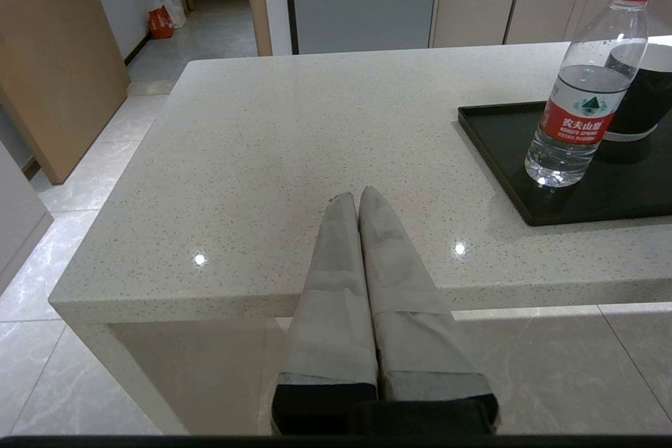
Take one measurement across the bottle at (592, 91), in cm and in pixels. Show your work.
Actual size ≈ 6.2 cm
Edges: (557, 76), (619, 103)
Apparent size = √((619 − 557)² + (103 − 76)²) = 68 px
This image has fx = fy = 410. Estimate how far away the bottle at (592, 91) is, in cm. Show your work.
Distance = focal length × actual size / apparent size = 410 × 6.2 / 68 = 37.4 cm
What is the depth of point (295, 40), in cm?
174.7
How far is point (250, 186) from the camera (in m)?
0.471
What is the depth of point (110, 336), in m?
0.390
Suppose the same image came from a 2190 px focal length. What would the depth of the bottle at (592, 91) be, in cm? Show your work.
Distance = focal length × actual size / apparent size = 2190 × 6.2 / 68 = 199.7 cm
